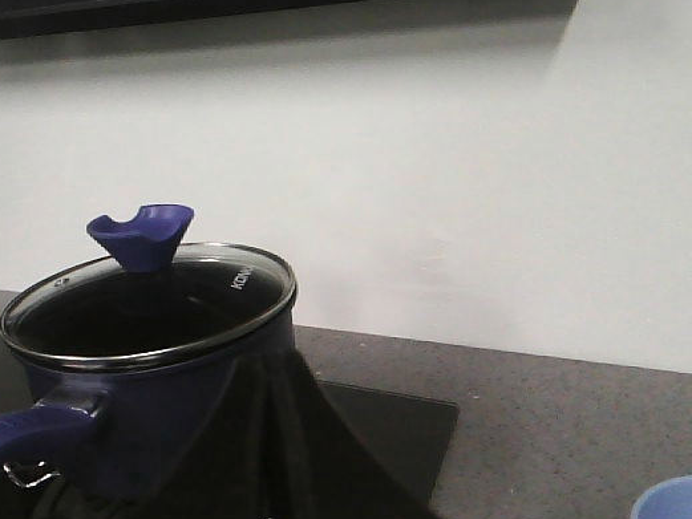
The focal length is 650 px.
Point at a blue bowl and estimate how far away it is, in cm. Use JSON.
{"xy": [660, 517], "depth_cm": 25.8}
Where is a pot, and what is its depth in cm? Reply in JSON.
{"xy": [153, 381], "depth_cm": 30.9}
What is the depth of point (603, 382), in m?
0.508
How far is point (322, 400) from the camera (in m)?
0.093
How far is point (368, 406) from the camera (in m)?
0.502
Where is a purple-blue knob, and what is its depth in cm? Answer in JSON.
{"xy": [144, 242], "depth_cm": 35.4}
